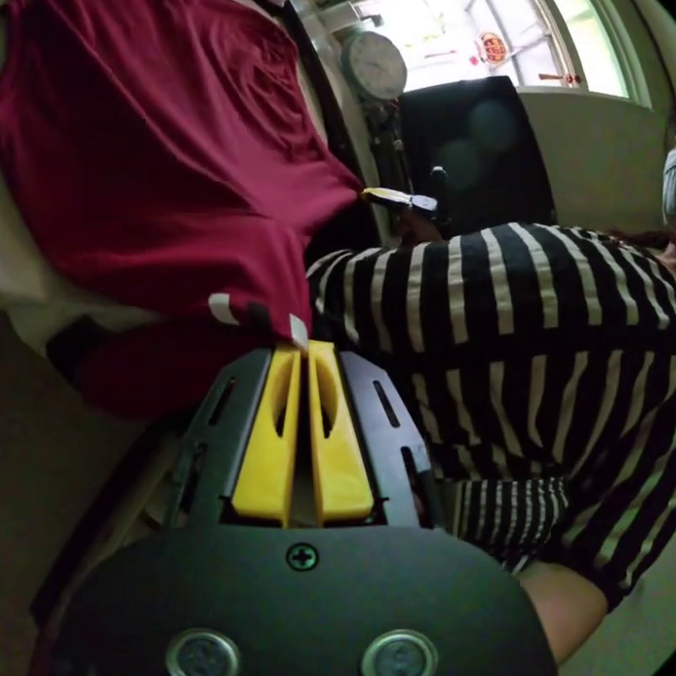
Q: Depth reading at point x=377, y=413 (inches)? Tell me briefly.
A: Its depth is about 3.5 in.
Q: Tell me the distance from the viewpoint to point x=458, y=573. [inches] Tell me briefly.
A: The camera is 1.7 in from point x=458, y=573.
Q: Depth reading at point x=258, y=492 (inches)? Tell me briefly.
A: The camera is 2.4 in from point x=258, y=492.
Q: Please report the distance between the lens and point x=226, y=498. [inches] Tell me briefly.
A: The depth is 2.3 in.
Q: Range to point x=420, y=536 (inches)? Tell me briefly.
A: 1.9 in or so.
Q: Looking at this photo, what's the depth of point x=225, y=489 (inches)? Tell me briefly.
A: The camera is 2.4 in from point x=225, y=489.
